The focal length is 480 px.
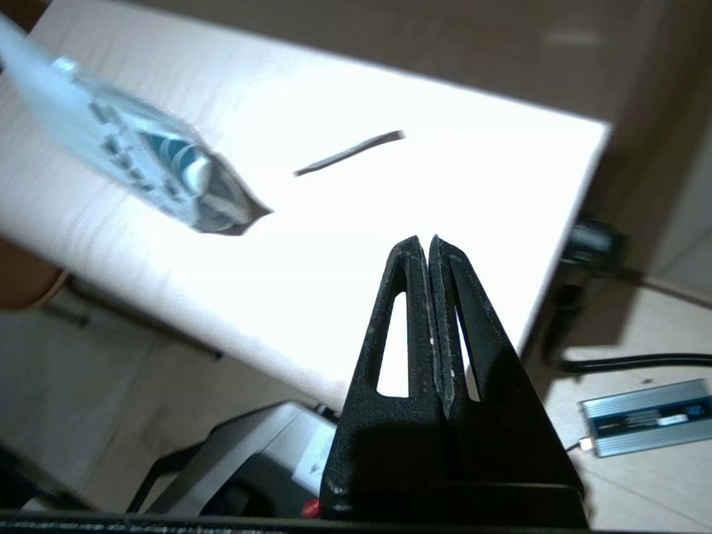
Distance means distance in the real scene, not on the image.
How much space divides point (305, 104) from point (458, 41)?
0.355 ft

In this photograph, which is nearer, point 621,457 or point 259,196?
point 259,196

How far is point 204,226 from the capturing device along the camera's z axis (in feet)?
1.02

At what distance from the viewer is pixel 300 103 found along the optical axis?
32.8cm

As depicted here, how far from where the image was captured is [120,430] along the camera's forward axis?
1220 millimetres

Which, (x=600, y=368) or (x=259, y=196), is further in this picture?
(x=600, y=368)

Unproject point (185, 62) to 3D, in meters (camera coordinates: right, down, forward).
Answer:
(-0.129, -0.156, 0.372)

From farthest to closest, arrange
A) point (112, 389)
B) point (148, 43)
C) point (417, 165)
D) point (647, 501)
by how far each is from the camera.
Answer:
point (112, 389)
point (647, 501)
point (148, 43)
point (417, 165)

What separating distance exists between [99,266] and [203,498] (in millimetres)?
616

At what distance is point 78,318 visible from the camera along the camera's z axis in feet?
4.44

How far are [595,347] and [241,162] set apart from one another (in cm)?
87.4

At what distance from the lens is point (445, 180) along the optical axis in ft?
0.92

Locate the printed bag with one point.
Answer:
[153, 159]

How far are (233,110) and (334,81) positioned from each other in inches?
2.97

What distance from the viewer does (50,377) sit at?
1334 mm

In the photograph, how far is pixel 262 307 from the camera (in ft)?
0.97

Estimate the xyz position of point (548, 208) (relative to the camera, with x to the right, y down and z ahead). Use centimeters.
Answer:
(10.6, -3.2, 25.6)

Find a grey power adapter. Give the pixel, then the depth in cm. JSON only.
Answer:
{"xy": [653, 417], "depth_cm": 86.6}

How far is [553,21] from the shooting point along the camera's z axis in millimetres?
285
